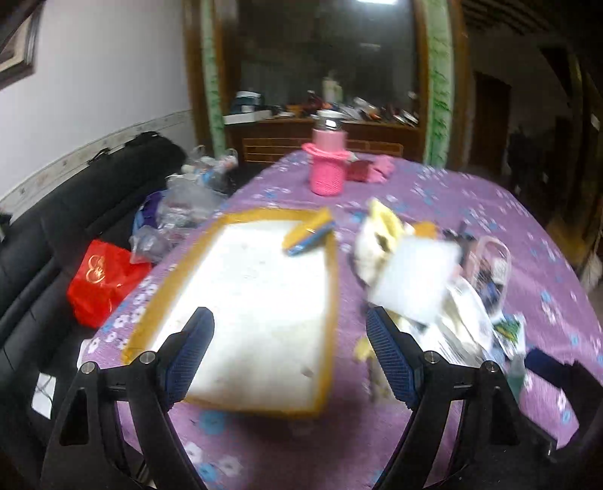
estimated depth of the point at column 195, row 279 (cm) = 31.4
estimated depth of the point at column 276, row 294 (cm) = 30.3
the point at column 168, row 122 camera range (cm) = 136.0
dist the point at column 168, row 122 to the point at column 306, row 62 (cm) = 104.7
